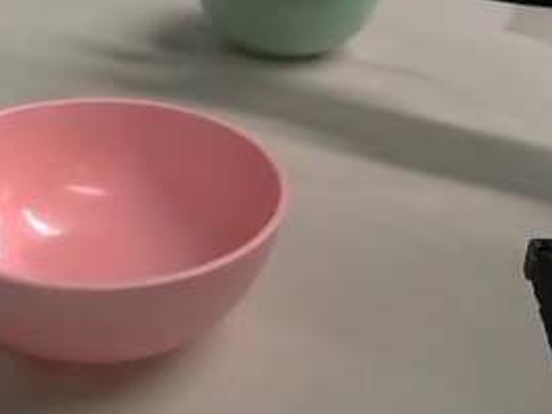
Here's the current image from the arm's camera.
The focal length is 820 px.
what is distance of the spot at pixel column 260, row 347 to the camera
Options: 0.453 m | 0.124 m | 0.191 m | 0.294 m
0.294 m
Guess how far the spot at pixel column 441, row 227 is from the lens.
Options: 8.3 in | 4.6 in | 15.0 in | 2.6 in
15.0 in
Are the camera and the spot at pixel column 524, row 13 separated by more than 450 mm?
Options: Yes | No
Yes
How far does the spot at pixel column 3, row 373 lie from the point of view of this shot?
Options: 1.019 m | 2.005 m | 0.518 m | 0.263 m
0.263 m
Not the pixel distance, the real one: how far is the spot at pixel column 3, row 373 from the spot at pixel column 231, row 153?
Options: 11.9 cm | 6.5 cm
11.9 cm
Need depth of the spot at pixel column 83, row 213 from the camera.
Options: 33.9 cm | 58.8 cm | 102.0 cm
33.9 cm
